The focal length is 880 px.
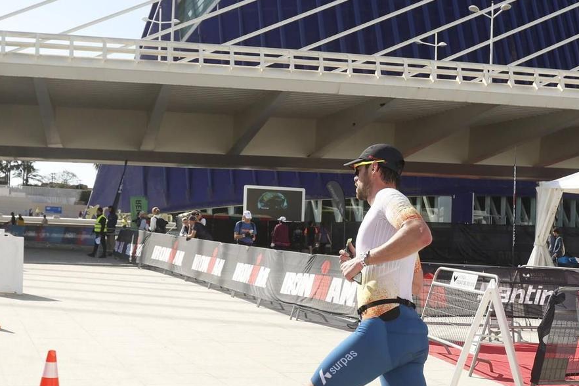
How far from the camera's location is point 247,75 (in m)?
30.7

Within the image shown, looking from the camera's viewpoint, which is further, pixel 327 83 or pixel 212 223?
pixel 212 223

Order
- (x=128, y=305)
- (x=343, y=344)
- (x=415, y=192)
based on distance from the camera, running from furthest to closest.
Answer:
1. (x=415, y=192)
2. (x=128, y=305)
3. (x=343, y=344)

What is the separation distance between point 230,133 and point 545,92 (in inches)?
526

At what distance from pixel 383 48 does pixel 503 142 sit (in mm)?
22002

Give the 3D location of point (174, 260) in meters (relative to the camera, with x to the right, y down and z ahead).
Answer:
(-3.32, 1.97, 25.55)

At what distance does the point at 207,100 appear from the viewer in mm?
34140

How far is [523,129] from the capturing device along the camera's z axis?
120 feet

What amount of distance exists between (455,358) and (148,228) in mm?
26218

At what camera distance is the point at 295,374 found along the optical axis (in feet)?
32.0

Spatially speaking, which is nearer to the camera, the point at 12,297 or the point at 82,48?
the point at 12,297

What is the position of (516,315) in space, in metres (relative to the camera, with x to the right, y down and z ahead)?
(3.96, 2.13, 15.09)

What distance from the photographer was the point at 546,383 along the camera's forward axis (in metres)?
8.01

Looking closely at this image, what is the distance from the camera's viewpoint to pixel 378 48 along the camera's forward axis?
5742 centimetres

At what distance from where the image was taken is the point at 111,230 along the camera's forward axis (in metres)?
37.9

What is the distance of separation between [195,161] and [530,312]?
2862 centimetres

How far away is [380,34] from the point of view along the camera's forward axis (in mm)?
58861

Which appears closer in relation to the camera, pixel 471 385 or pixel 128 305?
pixel 471 385

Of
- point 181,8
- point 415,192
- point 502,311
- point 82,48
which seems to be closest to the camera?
point 502,311

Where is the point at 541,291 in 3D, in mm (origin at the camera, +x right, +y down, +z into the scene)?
(4373, 1697, 14991)

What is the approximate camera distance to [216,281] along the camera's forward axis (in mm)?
20723

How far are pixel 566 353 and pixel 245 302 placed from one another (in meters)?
10.3

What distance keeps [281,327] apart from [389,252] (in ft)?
33.2
